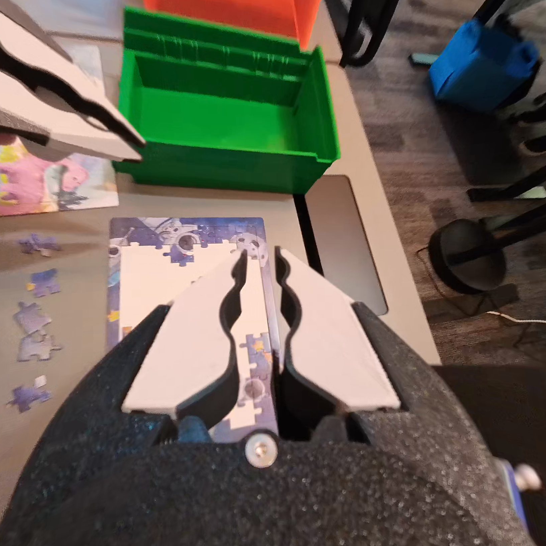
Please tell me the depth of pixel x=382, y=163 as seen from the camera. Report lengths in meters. 1.51 m
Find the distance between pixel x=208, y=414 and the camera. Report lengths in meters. 0.07 m
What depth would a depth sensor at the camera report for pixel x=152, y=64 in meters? 0.42 m
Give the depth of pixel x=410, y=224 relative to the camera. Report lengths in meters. 1.42 m
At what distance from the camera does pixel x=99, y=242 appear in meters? 0.36 m
